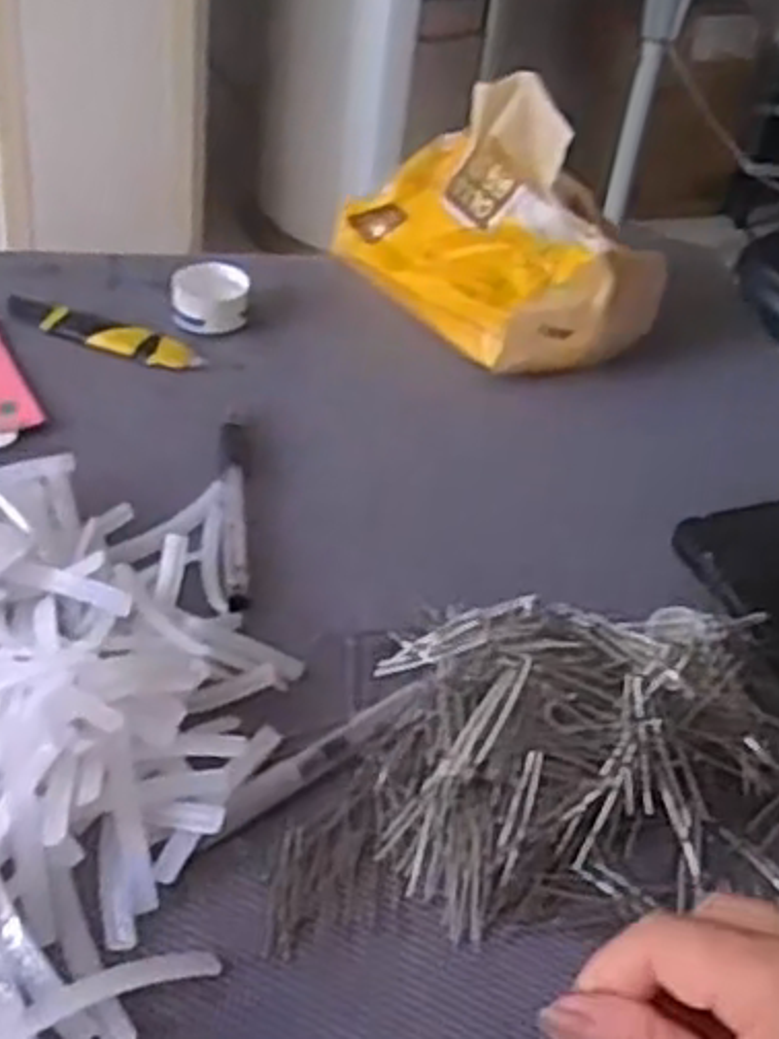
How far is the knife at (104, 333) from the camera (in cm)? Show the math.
Opposite edges: (6, 305), (203, 363)
Actual size parallel to the image plane ≈ 10.0 cm
Apparent size = √((203 − 6)² + (363 − 305)²) = 205 px
Focal length ≈ 1290 px
Distance from the camera = focal length × actual size / apparent size = 1290 × 10.0 / 205 = 62.9 cm
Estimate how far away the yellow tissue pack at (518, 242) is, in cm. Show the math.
Opposite edges: (423, 147), (615, 356)
Actual size parallel to the image plane ≈ 14.4 cm
Apparent size = √((615 − 423)² + (356 − 147)²) = 284 px
Distance from the camera = focal length × actual size / apparent size = 1290 × 14.4 / 284 = 65.4 cm
